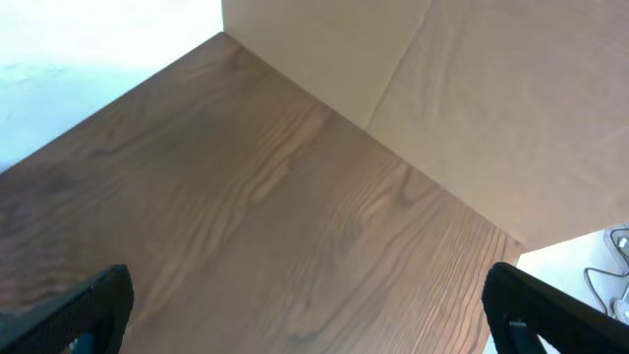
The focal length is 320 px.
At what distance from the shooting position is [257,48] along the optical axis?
72.1 centimetres

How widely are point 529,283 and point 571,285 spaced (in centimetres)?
73.7

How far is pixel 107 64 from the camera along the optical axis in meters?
0.574

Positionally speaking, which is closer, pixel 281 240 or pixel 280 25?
pixel 281 240

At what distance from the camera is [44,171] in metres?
0.544

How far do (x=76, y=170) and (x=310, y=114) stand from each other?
17.59 inches

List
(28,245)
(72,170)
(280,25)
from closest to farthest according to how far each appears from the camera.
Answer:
(28,245), (72,170), (280,25)

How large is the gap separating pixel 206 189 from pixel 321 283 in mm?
262

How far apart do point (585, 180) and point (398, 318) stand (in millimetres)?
349

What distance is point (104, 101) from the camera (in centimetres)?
61.6

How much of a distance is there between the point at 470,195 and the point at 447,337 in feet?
0.869

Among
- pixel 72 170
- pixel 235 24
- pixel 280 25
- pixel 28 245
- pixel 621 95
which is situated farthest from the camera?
pixel 235 24

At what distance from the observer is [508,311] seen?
87 mm

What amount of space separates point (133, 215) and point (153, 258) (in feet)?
0.275

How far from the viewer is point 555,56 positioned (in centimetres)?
38.1

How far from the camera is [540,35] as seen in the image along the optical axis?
14.86 inches

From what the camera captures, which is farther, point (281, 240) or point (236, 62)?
point (236, 62)

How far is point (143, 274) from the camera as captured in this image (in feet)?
1.626

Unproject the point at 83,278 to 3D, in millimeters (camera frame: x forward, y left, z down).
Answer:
(479, 347, 156)

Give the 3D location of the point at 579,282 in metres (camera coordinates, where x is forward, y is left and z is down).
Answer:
(0.630, -0.534, 0.213)

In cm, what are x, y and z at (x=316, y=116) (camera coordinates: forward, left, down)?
(68.5, -1.1, -12.7)

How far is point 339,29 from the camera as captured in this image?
547mm
